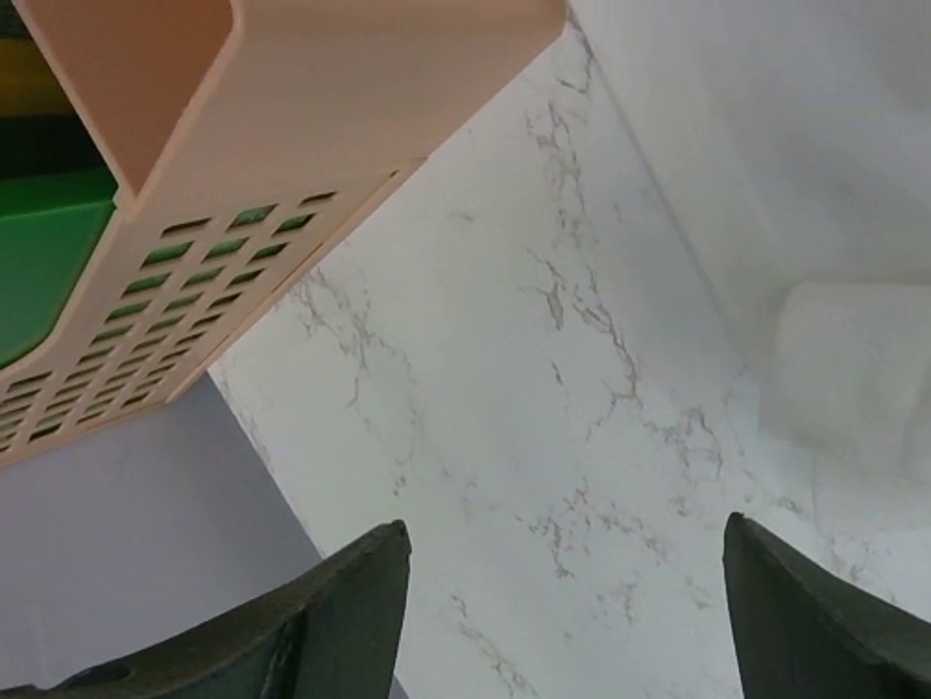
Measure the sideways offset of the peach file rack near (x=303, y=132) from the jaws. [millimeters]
59mm to the left
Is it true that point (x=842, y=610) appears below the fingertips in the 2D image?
yes
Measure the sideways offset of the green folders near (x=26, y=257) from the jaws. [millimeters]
125mm to the left
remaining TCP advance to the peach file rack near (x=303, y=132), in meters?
0.078m
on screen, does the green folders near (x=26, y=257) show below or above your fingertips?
above
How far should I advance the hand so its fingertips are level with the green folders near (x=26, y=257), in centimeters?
5.9cm
